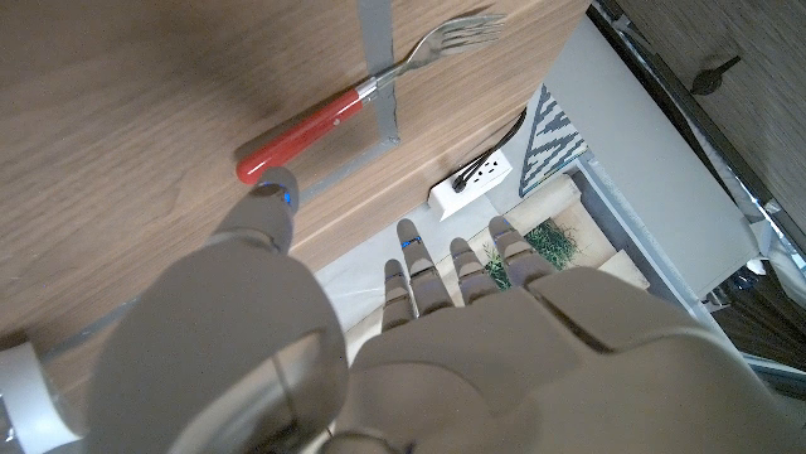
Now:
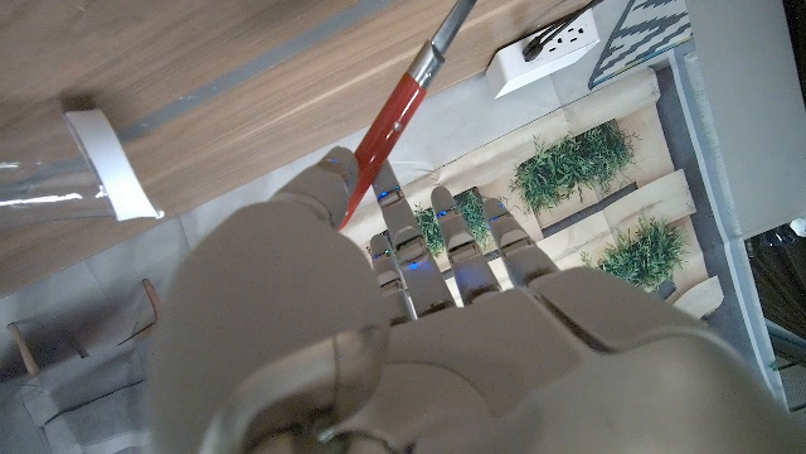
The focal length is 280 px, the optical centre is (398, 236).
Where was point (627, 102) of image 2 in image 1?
[556, 203]
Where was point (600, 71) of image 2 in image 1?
[525, 182]
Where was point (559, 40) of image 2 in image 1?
[480, 173]
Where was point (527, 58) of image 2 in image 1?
[457, 190]
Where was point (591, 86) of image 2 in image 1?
[521, 195]
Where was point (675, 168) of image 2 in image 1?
[617, 249]
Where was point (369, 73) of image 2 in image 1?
[317, 232]
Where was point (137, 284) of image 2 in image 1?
out of view
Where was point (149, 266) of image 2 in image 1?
out of view
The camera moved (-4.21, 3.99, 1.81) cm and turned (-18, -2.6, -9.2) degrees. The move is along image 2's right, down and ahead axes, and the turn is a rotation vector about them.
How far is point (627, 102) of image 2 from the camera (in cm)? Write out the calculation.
In image 1: (556, 203)
Lens distortion: small, but non-square pixels can throw off triangulation
Depth by eye ≈ 50.0 cm
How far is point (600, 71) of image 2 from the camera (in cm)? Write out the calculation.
In image 1: (525, 182)
Lens distortion: small, but non-square pixels can throw off triangulation
Depth by eye ≈ 49.1 cm
